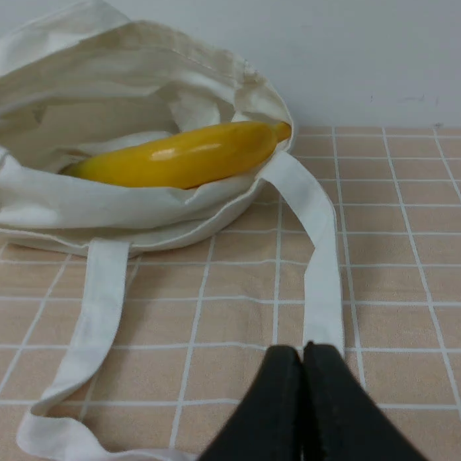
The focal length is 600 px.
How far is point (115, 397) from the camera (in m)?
0.317
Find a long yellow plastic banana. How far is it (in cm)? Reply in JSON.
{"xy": [177, 159], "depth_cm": 40.5}
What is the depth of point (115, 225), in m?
0.385
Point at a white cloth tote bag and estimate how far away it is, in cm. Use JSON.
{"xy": [45, 203], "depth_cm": 35.6}
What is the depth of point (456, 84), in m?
0.564
